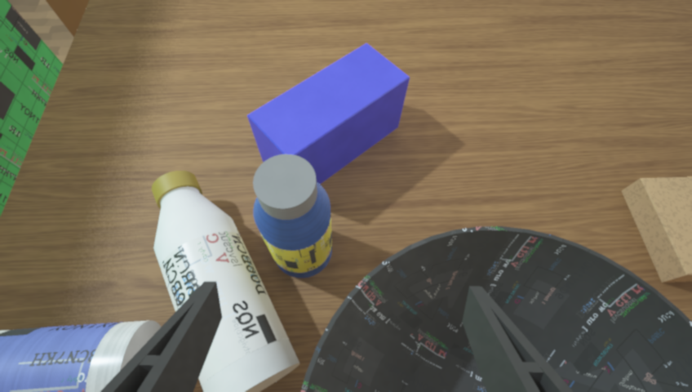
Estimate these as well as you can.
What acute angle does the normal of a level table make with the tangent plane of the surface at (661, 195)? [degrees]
90

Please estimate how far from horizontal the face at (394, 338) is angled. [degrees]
51

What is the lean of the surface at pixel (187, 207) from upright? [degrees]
63

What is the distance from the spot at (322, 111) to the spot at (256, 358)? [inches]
6.2

